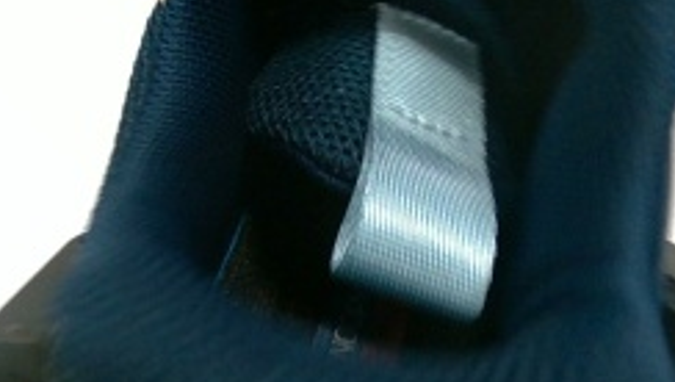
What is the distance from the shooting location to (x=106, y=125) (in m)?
0.182

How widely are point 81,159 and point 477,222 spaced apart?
13.7 centimetres

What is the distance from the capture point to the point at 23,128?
0.182 m

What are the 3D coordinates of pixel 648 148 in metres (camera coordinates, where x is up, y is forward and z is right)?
(0.005, 0.070, 0.035)

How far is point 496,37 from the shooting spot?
89mm

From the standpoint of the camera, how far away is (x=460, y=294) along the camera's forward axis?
0.077 m

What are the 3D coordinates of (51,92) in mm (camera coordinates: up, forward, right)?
(31, 187, -91)

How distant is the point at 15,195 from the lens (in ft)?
0.563

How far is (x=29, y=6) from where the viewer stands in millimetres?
204

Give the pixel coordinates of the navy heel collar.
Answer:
(551, 167)

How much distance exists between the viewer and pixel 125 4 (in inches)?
7.99

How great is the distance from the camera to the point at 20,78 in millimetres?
190
